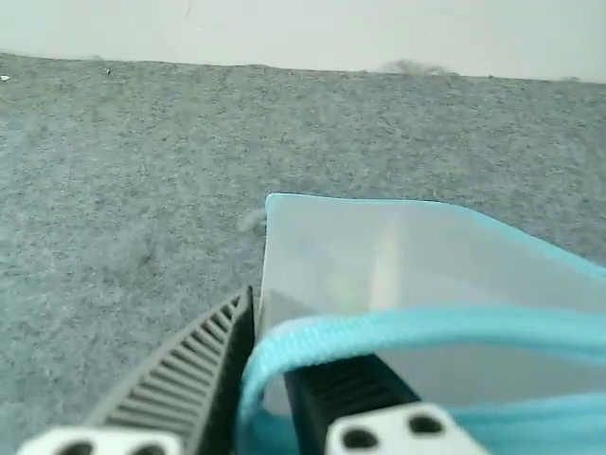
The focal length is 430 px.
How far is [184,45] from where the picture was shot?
1.197ft

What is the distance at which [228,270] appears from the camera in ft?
0.797

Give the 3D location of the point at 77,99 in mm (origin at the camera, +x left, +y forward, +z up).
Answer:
(179, 344, 105)

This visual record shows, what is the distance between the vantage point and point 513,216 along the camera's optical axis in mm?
265

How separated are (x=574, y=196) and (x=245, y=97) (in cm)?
24.5

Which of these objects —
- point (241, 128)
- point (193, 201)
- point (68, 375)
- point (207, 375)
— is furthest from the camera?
point (241, 128)

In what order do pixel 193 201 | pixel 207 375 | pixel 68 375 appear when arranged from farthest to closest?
1. pixel 193 201
2. pixel 68 375
3. pixel 207 375

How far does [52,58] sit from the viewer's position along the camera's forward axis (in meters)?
0.383

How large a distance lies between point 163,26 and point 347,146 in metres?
0.189

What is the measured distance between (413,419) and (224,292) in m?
0.170

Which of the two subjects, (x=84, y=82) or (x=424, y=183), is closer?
(x=424, y=183)

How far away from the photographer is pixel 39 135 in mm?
317

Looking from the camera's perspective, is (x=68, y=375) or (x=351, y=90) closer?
(x=68, y=375)

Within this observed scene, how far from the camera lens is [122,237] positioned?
258mm

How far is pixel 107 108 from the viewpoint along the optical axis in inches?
13.20

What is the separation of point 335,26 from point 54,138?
0.757ft

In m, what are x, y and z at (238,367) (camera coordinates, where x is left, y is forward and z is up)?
(0.015, 0.104, -0.033)

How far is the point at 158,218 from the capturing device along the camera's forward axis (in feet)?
0.877

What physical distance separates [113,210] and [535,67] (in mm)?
339

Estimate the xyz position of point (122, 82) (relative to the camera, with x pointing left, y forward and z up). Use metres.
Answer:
(0.148, 0.356, 0.122)

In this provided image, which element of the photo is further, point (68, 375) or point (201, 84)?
point (201, 84)

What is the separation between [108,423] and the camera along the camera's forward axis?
0.077 m

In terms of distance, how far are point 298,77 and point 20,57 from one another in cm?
25.4
